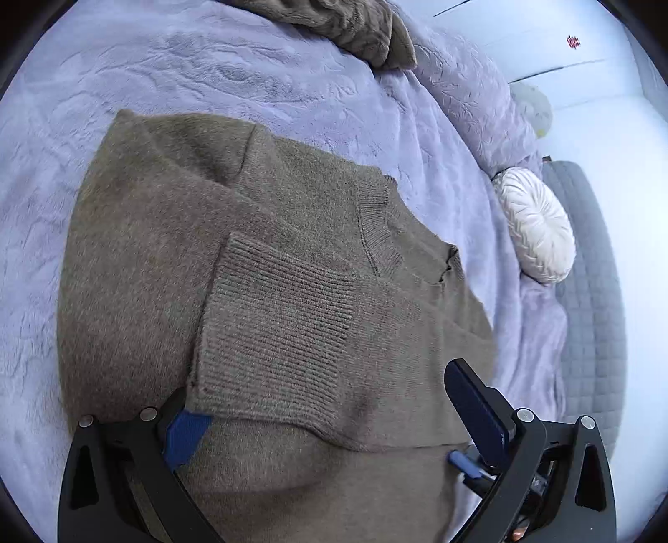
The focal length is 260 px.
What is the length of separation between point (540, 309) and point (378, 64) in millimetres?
683

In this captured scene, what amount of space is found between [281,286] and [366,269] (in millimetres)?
69

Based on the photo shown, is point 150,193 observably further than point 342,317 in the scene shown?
No

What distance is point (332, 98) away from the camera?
18.3 cm

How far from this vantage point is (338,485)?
0.447 feet

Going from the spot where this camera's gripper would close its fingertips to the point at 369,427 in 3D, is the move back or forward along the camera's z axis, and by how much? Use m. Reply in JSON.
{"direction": "forward", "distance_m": 0.025}

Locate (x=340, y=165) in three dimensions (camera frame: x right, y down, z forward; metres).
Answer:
(0.003, -0.078, 0.155)

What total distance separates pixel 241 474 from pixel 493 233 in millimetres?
589

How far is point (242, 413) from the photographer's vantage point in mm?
100

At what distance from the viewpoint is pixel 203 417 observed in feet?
0.27

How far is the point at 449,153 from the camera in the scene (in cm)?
38.0

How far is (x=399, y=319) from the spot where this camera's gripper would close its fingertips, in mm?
77

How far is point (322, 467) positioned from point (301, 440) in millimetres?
29

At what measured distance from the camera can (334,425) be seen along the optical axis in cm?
13.5

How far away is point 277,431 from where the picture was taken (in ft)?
0.37

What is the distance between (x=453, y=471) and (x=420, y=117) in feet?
1.63

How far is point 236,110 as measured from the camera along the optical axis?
0.407ft

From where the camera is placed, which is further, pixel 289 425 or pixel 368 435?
pixel 368 435

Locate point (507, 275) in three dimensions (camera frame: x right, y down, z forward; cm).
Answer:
(36.1, -1.9, 45.6)

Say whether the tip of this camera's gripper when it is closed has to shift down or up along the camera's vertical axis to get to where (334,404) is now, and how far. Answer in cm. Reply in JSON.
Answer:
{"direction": "down", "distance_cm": 3.3}

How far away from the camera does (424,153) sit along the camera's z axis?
0.29 metres

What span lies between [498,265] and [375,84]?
0.42 metres

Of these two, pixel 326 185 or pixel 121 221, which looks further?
pixel 326 185

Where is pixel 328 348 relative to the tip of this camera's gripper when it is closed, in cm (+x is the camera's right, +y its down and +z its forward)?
(-0.4, 0.0, 0.9)

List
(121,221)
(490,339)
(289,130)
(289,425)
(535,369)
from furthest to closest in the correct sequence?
(535,369) → (490,339) → (289,130) → (289,425) → (121,221)

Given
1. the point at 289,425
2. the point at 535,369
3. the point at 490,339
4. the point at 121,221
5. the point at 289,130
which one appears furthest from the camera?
the point at 535,369

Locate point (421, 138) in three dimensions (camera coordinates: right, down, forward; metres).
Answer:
(0.114, -0.195, 0.292)
